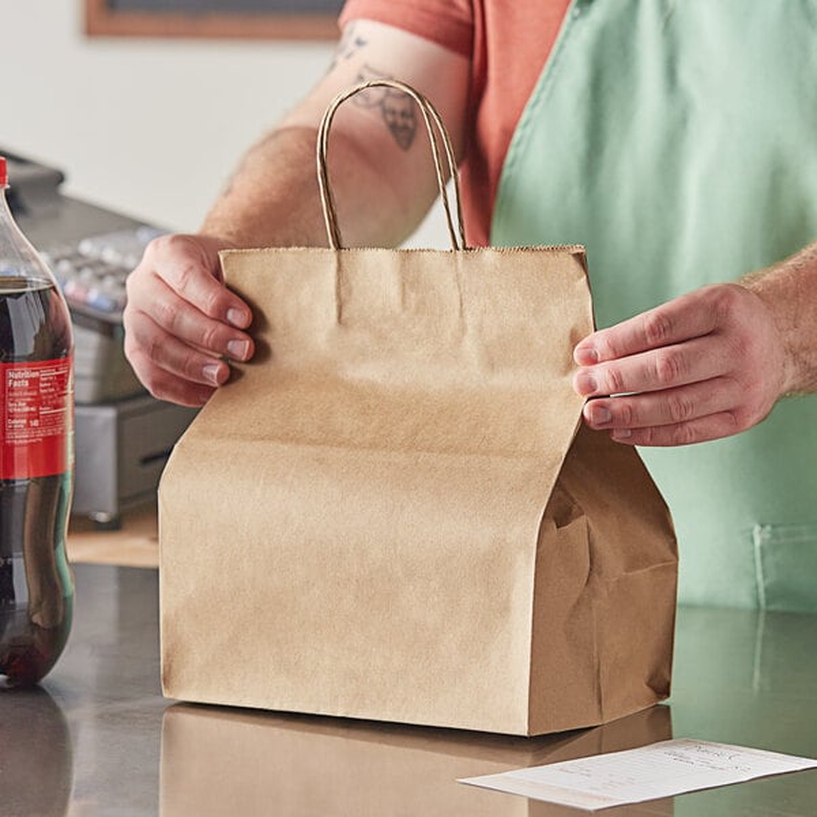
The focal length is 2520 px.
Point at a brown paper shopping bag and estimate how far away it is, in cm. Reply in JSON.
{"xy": [415, 500], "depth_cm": 141.6}
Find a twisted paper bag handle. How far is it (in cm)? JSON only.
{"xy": [439, 169], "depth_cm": 146.2}
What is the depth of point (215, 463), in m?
1.475
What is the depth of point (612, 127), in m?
1.884
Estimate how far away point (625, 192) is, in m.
1.879
